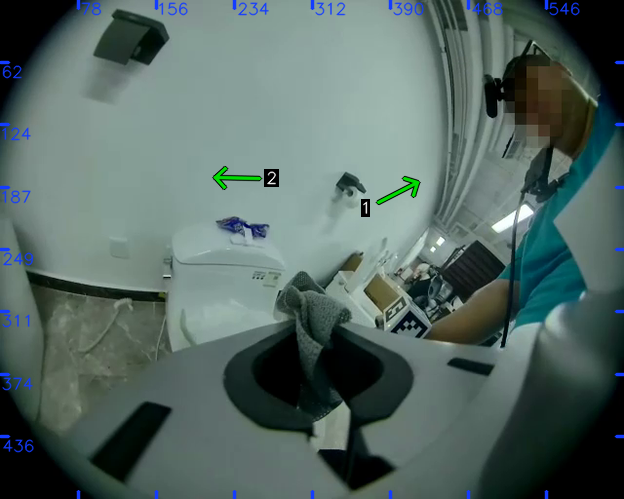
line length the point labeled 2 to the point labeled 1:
204.3 centimetres.
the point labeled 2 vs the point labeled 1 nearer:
The point labeled 2.
